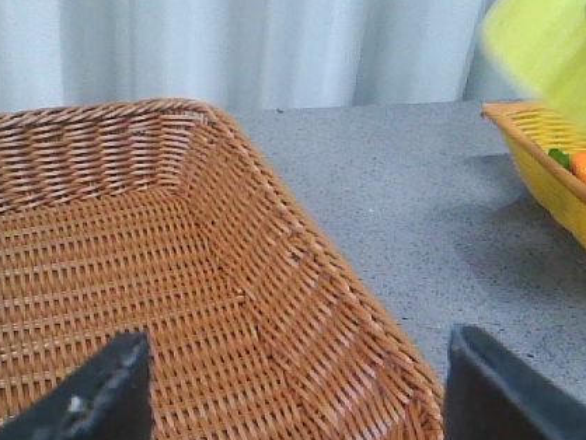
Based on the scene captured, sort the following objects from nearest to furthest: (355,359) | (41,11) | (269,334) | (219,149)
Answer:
(355,359)
(269,334)
(219,149)
(41,11)

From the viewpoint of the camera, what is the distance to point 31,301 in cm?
38.5

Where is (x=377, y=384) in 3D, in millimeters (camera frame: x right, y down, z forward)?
(38, 74, 312)

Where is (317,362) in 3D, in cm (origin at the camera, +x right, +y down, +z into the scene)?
(1.2, 7.1, 34.4)

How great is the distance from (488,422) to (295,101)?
0.649m

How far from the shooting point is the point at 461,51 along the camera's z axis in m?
0.718

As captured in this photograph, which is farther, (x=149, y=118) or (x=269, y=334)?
(x=149, y=118)

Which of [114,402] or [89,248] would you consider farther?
[89,248]

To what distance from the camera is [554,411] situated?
0.082 metres

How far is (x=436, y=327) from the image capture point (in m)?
0.422

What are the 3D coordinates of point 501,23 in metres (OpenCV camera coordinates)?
(0.098, -0.093, 0.326)

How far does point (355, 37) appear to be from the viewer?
0.669 metres

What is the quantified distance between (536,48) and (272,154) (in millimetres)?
301

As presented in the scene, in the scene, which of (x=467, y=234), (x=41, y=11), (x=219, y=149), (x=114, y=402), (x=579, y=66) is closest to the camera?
(x=114, y=402)

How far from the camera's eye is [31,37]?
58.7cm

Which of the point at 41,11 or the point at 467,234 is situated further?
the point at 41,11

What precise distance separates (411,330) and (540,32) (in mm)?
191

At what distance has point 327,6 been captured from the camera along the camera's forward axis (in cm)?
65.6

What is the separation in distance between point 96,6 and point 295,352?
1.273 ft

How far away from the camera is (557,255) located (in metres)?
0.501

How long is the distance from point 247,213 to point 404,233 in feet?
0.452

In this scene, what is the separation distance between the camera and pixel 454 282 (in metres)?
0.463

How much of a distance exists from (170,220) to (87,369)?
0.374 metres
